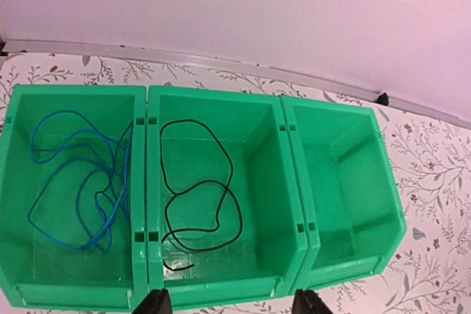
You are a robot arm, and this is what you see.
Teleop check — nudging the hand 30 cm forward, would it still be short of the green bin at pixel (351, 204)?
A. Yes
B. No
B
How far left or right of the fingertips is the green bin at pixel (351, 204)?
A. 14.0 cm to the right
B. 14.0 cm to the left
A
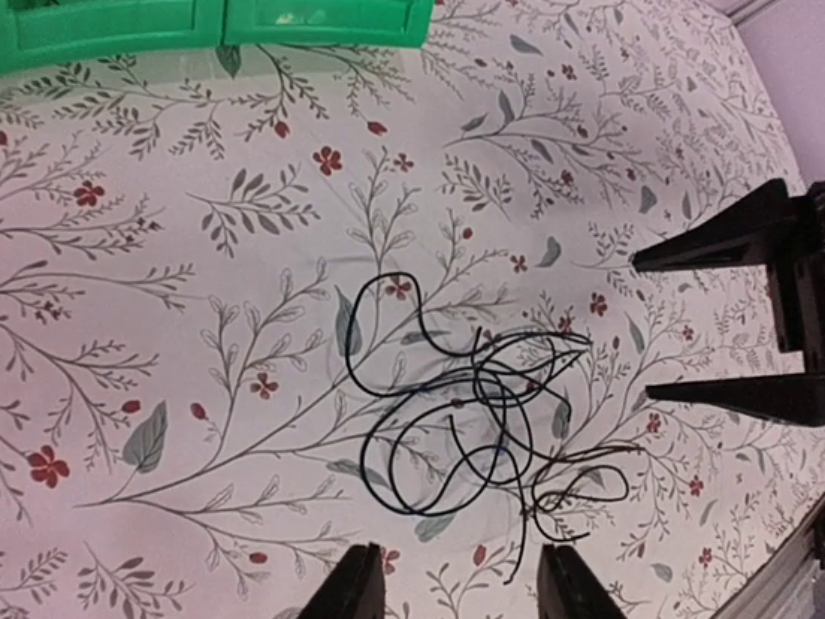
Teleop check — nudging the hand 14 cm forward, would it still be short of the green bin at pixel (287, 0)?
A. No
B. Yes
B
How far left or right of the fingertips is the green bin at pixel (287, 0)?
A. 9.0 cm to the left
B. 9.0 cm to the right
A
